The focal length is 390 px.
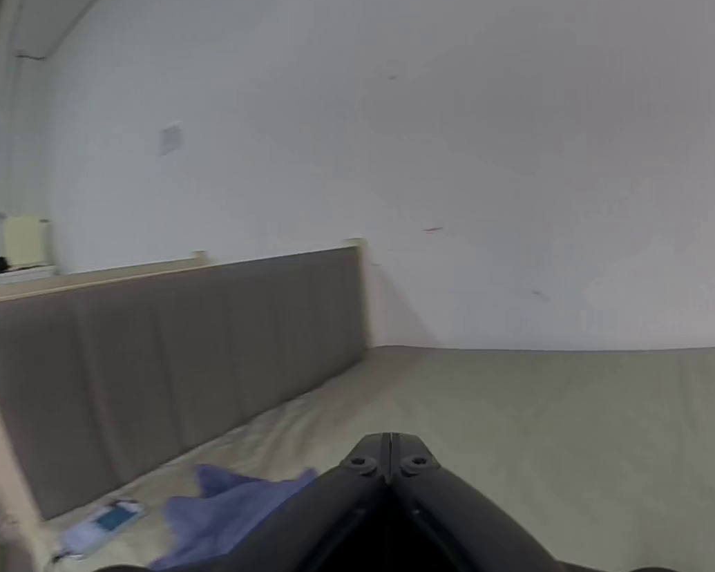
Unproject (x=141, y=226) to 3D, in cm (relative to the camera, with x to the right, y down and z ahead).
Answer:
(-129.4, -34.1, 211.2)

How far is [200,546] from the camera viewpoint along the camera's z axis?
0.418 metres

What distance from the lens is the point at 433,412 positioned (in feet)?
2.665

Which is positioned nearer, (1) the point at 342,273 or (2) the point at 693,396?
(2) the point at 693,396

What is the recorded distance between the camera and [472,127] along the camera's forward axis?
1.134m

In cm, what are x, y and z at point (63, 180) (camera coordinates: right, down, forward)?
(-264.3, -89.3, 279.9)

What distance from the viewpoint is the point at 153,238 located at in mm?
2062

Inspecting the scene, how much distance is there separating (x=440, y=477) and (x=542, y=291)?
1.162 meters

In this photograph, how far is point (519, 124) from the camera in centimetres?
105.8

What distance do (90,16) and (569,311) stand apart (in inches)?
164.16

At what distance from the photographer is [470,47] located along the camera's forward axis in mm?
1082

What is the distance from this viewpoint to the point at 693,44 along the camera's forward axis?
71.6 cm

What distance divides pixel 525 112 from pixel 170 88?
1.835m

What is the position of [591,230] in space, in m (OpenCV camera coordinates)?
(0.687, -0.159, 1.007)

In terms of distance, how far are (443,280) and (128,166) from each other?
2.056m

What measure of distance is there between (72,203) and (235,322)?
293.4 centimetres

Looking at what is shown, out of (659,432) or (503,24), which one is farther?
(503,24)

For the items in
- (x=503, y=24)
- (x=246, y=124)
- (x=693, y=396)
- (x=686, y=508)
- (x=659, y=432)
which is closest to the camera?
(x=686, y=508)

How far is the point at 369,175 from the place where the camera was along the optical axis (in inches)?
52.76

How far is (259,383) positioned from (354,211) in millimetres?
740

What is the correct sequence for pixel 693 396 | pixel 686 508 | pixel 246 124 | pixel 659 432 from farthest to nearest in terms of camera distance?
pixel 246 124
pixel 693 396
pixel 659 432
pixel 686 508

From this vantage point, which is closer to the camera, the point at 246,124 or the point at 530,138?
the point at 530,138

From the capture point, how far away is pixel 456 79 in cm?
112.7
